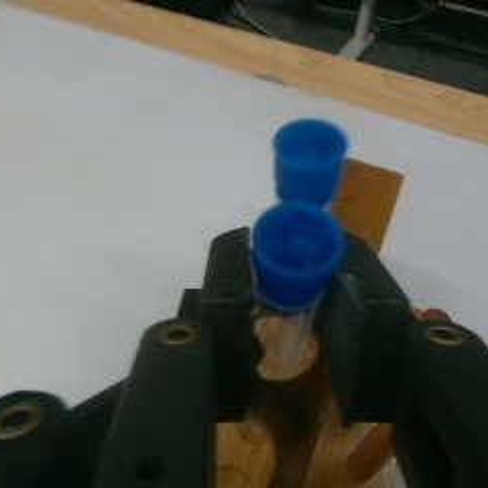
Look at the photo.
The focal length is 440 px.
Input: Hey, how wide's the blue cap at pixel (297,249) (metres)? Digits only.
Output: 0.016
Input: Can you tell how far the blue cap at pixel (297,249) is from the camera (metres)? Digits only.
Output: 0.087
